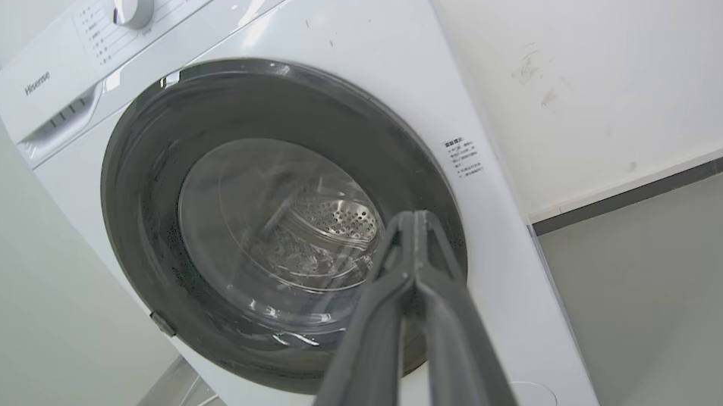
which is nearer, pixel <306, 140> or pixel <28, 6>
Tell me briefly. Looks like pixel <306, 140>.
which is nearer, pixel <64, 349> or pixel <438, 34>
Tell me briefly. Looks like pixel <438, 34>.
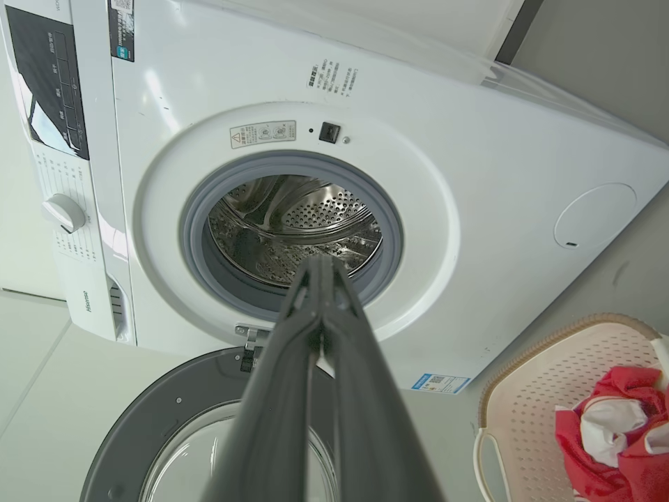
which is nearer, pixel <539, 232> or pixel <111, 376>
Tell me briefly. Looks like pixel <539, 232>.
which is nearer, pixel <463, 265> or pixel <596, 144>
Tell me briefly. Looks like pixel <596, 144>.
